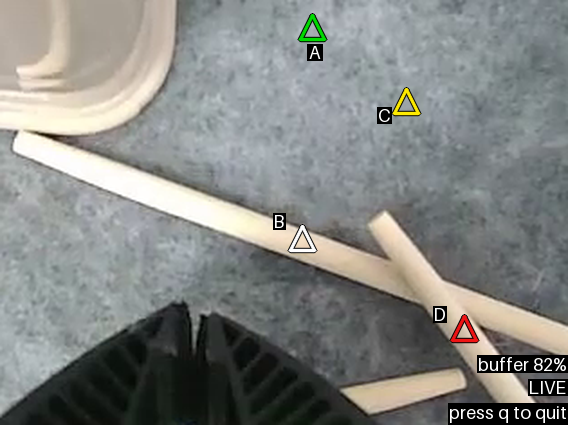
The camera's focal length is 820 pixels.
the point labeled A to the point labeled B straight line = 4 cm.
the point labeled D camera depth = 15 cm.
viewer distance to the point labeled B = 15 cm.
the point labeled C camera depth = 15 cm.
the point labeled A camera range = 15 cm.
